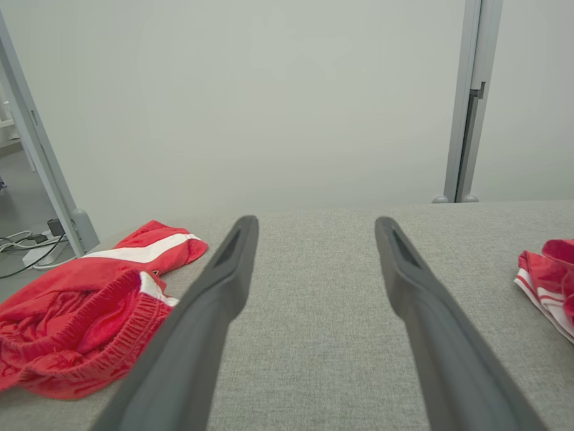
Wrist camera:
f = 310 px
Q: Am I right that the point at (x=280, y=33) is closer to the camera than the point at (x=121, y=314), or not? Yes or no?
A: No.
Q: Am I right that the point at (x=443, y=163) is closer to the camera than the point at (x=220, y=326), or not? Yes or no?
A: No.
Q: Am I right that the point at (x=131, y=101) is closer to the camera than the point at (x=467, y=371), or not? Yes or no?
A: No.
Q: Please verify whether the lens is less than 200 cm from the point at (x=78, y=74). Yes or no?
A: Yes.
Q: What's the length of the vector from the point at (x=121, y=314) to the point at (x=78, y=74) in cm?
A: 69
Q: Roughly how far is the point at (x=220, y=326) from the point at (x=280, y=33) in the actual scene in cm?
A: 67
Q: Estimate the distance that separates the point at (x=443, y=163) and the point at (x=467, y=371). (Unit: cm)
A: 72
